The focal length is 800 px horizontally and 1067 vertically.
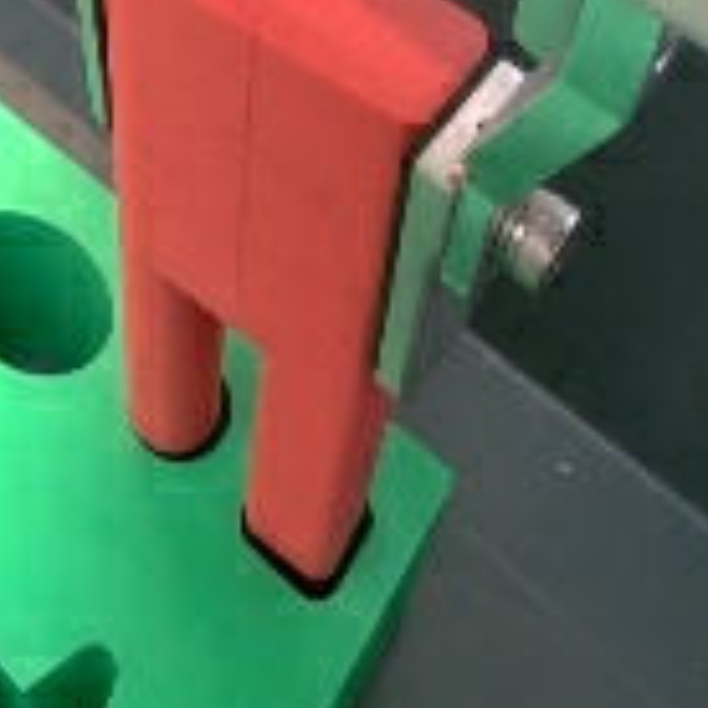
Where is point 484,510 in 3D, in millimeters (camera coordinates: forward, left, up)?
(269, -41, -38)

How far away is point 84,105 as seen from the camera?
334mm

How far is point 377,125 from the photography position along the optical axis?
111 millimetres

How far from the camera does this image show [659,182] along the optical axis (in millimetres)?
259

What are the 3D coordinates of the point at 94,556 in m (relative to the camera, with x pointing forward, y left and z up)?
(0.181, 0.061, -0.036)

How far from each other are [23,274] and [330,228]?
15.7 centimetres

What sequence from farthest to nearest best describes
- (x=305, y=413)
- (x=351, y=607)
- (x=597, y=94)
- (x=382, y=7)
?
(x=351, y=607), (x=305, y=413), (x=382, y=7), (x=597, y=94)

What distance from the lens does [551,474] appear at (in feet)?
0.922

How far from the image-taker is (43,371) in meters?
0.261

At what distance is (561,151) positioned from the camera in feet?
0.335

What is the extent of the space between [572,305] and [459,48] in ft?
0.593

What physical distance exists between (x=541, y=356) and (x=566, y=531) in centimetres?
4.8

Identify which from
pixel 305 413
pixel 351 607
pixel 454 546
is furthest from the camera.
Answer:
pixel 454 546

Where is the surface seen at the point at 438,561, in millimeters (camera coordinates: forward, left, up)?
(257, -26, -49)

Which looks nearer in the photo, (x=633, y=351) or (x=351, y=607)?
(x=351, y=607)

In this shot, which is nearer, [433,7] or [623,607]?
[433,7]

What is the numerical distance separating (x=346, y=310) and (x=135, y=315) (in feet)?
0.195

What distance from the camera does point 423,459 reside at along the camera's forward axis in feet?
0.697

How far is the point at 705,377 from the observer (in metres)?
0.270

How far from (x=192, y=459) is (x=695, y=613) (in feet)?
0.539

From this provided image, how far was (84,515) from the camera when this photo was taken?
18.6cm

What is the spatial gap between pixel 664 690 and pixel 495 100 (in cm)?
18.5

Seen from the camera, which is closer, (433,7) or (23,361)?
(433,7)
